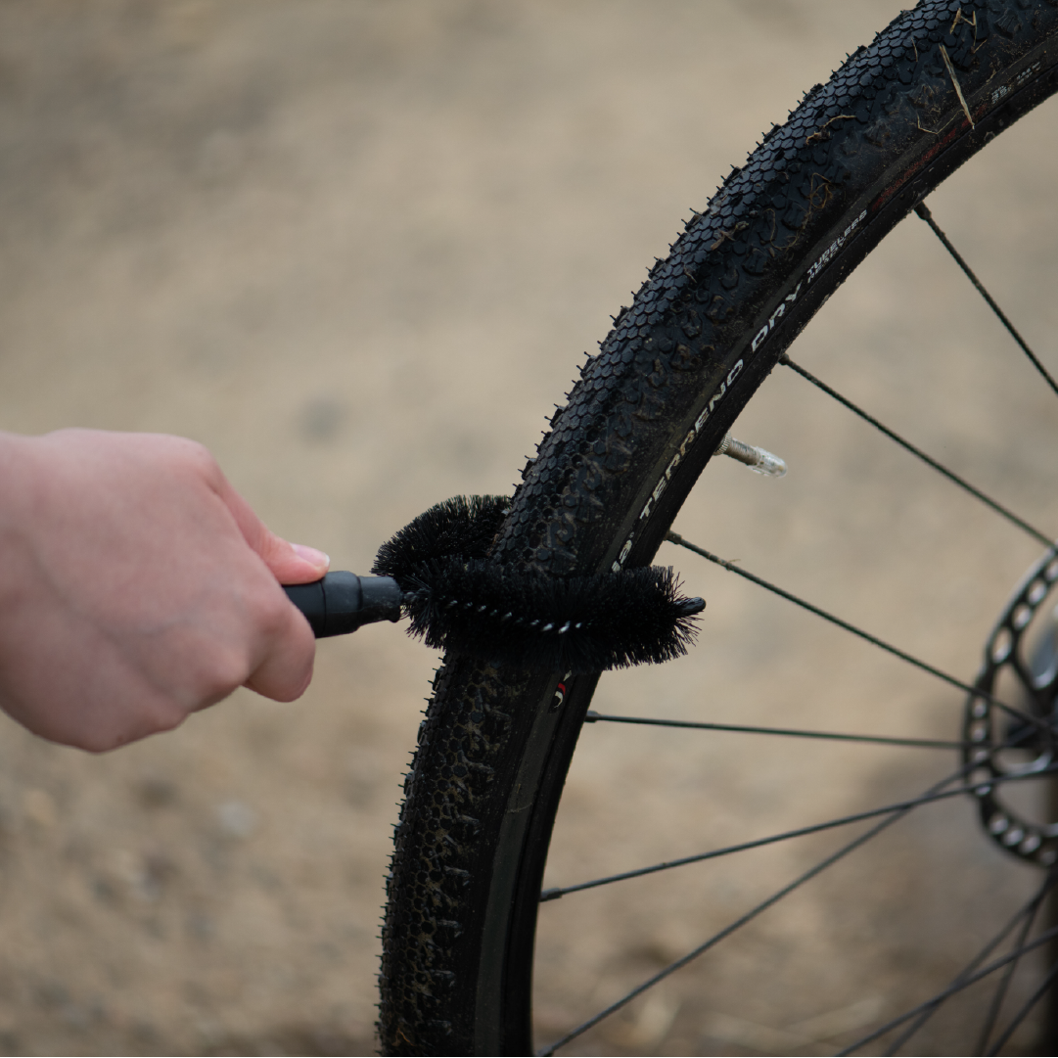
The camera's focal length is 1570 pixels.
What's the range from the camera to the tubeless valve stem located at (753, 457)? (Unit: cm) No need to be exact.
The depth is 73 cm.
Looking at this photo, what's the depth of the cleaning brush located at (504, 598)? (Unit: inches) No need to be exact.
Its depth is about 26 in.
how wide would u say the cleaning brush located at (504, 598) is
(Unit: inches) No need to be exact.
Approximately 3 in.
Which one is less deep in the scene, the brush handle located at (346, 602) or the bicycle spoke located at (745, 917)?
Should be the brush handle.
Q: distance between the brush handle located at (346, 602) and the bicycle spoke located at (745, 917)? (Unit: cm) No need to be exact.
Approximately 34 cm.
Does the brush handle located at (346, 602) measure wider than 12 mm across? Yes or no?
Yes
